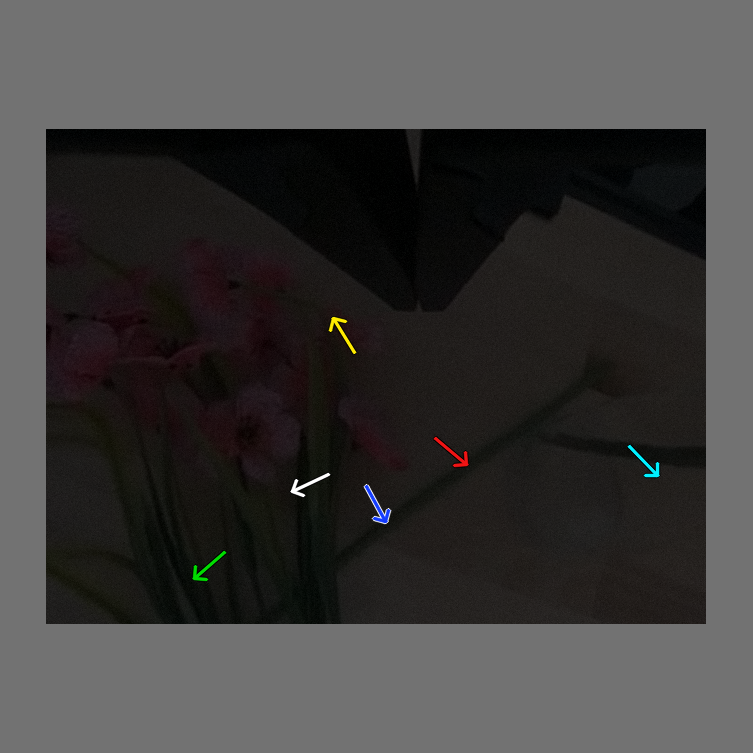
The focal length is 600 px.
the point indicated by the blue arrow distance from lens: 0.23 meters
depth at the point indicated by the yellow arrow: 0.24 meters
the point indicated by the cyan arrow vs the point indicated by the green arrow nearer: the point indicated by the green arrow
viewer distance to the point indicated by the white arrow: 0.23 meters
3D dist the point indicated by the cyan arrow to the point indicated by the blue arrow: 0.12 meters
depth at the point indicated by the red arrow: 0.24 meters
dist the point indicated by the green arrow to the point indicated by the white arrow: 0.04 meters
